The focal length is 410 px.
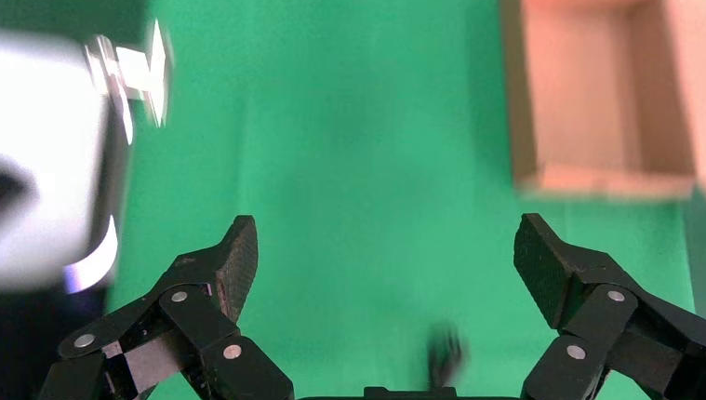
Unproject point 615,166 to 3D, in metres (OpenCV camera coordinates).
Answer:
(0.284, -0.036, 0.431)

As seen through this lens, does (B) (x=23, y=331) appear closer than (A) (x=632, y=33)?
Yes

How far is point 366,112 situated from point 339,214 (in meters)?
0.102

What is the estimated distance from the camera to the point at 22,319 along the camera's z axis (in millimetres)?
309

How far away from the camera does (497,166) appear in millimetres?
405

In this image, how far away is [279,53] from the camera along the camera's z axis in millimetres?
382

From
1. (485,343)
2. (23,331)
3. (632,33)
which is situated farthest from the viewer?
(632,33)

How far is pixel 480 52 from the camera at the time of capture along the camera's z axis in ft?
1.383

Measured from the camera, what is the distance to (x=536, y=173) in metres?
0.387

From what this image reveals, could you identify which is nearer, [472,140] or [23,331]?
[23,331]

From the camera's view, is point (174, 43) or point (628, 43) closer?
point (174, 43)

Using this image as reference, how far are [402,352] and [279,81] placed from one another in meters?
0.270

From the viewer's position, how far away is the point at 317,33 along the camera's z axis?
0.392 m

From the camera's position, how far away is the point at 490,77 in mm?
419

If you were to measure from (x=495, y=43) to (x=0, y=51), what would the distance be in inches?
17.61

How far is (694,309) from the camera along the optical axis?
1.387 ft

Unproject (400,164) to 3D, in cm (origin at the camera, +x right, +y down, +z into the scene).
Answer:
(4.5, -3.4, 38.6)

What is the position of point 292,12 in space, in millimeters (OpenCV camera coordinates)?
(-58, -179, 391)

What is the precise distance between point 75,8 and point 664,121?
22.96 inches

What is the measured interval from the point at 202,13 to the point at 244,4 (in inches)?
1.54

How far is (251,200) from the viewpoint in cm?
35.6

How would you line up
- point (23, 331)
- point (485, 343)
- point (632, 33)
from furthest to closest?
1. point (632, 33)
2. point (485, 343)
3. point (23, 331)

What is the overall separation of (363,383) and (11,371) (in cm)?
26.9
